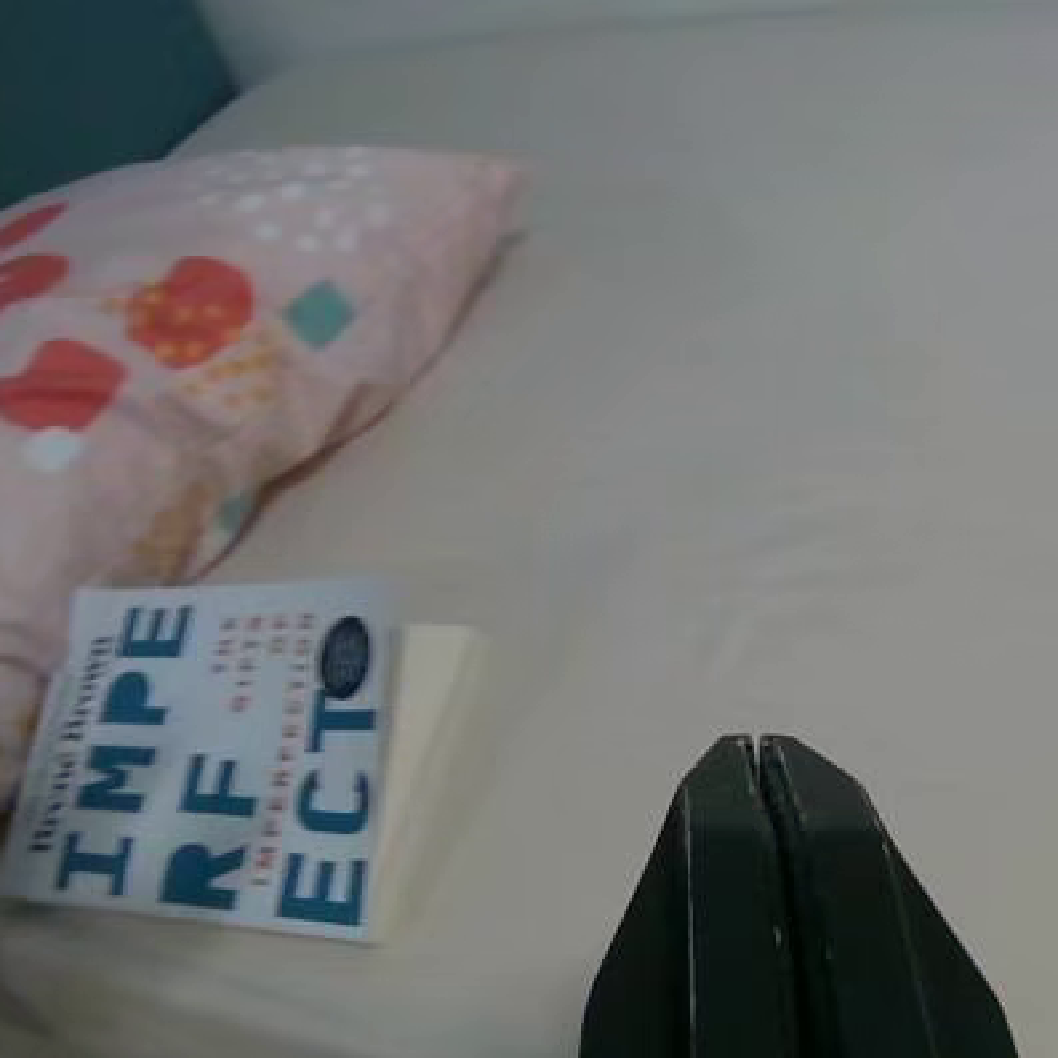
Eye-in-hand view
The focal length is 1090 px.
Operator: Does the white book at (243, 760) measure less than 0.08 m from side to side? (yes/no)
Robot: no
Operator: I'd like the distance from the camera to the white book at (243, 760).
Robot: 0.453 m
